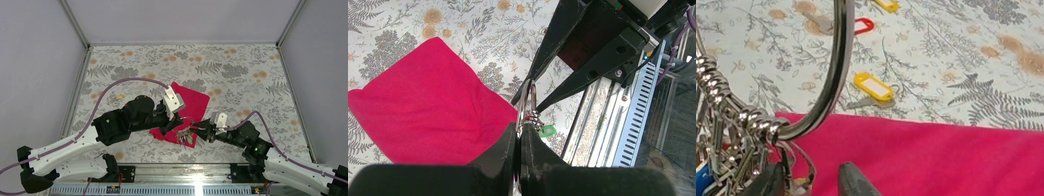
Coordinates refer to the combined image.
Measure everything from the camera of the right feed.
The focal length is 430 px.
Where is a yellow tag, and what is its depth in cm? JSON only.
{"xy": [870, 85], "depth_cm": 45.6}
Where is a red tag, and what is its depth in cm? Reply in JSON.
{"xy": [864, 28], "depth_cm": 52.5}
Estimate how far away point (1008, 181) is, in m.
0.371
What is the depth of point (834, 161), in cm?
36.0
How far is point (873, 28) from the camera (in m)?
0.530
